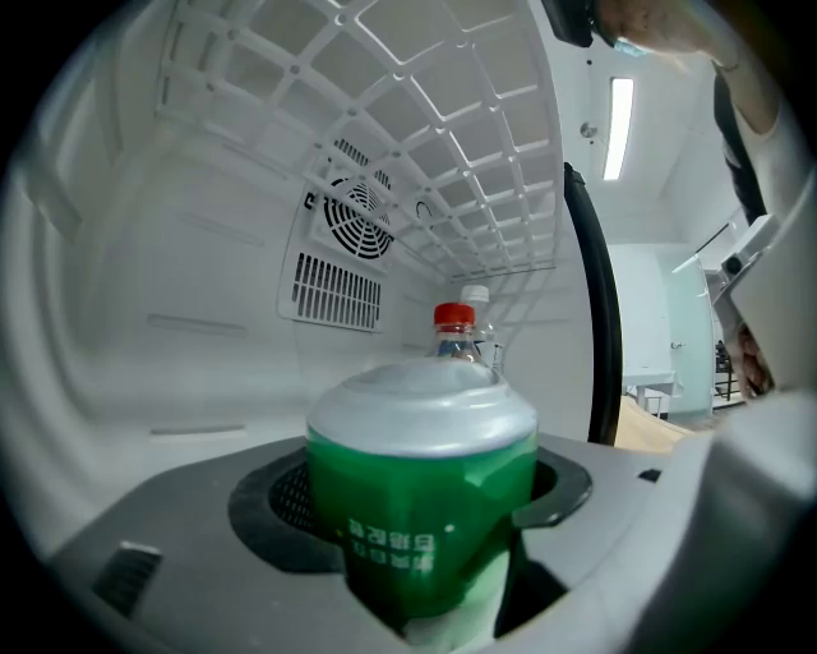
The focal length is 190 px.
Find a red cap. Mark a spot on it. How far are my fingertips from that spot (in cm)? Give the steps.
Where the fingertips would meet: pixel (423, 417), depth ~ 11.0 cm
Red cap: pixel (452, 312), depth ~ 12.5 cm
Ahead = object depth - fingertip depth = 12.5 - 11.0 = 1.5 cm
Right of the fingertips ~ 2.0 cm
Down from the fingertips ~ -6.4 cm
Distance = sqrt(ahead**2 + right**2 + down**2) = sqrt(1.5**2 + 2.0**2 + (-6.4)**2) = 6.9 cm
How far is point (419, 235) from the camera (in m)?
0.252
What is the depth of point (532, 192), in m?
0.106
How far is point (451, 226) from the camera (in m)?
0.296
